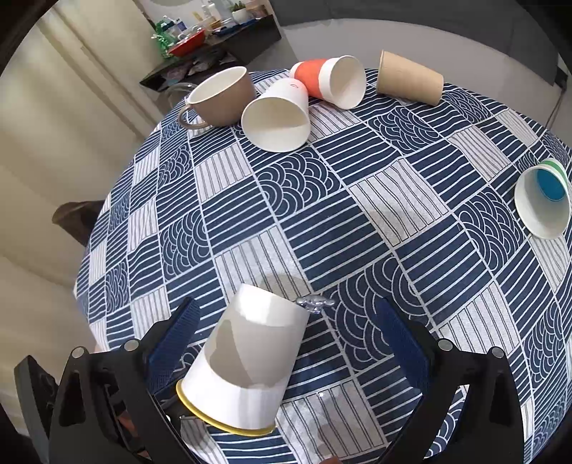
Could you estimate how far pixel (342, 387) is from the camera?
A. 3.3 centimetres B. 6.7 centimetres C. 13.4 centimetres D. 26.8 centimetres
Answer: C
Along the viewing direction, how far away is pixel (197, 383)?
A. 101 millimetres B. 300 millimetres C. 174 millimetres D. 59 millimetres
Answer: A
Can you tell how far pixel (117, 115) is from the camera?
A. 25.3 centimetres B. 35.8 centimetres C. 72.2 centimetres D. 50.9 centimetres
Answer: C
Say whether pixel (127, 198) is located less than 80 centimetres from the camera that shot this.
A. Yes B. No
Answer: A
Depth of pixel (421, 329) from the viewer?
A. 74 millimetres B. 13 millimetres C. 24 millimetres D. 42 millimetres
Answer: A
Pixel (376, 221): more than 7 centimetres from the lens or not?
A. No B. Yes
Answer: B
